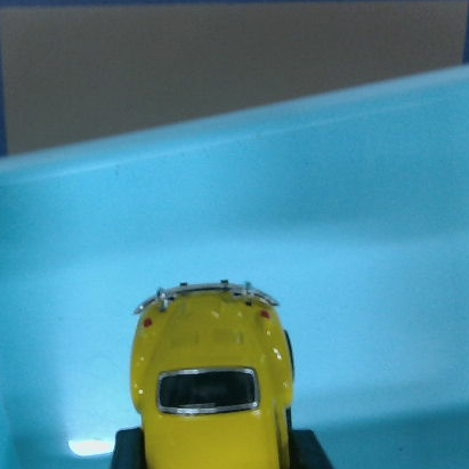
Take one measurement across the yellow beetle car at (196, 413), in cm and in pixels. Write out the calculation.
Physical size ≈ 4.0 cm
Edge pixels: (141, 415), (287, 410)
Size in the image = √((287 − 141)² + (415 − 410)²) = 146 px
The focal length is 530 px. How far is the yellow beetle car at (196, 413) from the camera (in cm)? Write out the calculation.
Depth = focal length × physical size ÷ size in the image = 530 × 4.0 ÷ 146 = 14.5 cm
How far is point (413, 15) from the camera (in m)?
0.251
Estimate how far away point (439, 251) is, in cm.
27.5
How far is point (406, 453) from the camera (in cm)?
30.5
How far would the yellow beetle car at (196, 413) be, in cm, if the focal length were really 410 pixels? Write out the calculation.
Depth = focal length × physical size ÷ size in the image = 410 × 4.0 ÷ 146 = 11.2 cm
